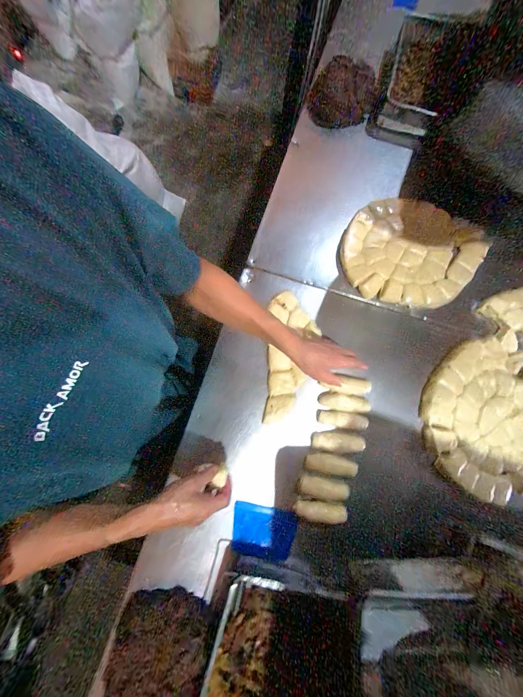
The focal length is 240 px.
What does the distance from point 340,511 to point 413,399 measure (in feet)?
0.923

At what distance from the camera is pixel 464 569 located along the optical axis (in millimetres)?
358

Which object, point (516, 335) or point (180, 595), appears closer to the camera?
point (180, 595)

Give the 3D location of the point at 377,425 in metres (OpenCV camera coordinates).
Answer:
(0.250, 0.166, 0.520)

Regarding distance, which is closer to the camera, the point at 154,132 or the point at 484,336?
the point at 154,132

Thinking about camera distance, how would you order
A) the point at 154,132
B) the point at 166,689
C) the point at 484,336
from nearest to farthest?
the point at 154,132 < the point at 166,689 < the point at 484,336

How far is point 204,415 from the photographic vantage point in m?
0.521

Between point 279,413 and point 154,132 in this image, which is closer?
point 154,132

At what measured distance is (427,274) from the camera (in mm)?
572

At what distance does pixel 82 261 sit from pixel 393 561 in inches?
26.13

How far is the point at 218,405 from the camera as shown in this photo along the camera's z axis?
53.4cm

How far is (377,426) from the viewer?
520 millimetres

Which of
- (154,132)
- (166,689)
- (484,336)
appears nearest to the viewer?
(154,132)

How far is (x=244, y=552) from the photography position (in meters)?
0.462

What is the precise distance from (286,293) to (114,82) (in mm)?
398

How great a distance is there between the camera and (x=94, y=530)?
0.322 m

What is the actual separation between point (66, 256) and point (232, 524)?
54.5 cm

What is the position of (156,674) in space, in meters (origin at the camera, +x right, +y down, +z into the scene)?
(-0.174, 0.538, 0.398)

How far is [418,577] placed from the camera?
0.373 m

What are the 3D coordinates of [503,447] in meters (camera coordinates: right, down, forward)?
(0.503, 0.207, 0.502)

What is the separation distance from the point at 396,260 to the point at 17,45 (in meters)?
0.671

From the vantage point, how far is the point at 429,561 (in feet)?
1.251

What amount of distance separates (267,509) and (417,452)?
1.093 ft
